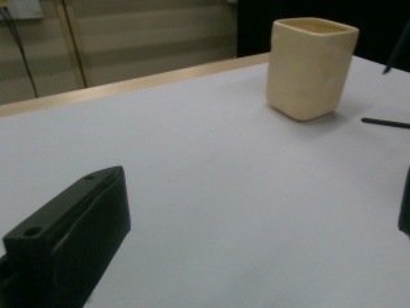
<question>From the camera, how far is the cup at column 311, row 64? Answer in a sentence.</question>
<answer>The cup at column 311, row 64 is at a depth of 32.2 cm.</answer>
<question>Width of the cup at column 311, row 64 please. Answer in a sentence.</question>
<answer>The width across the cup at column 311, row 64 works out to 9.7 cm.</answer>
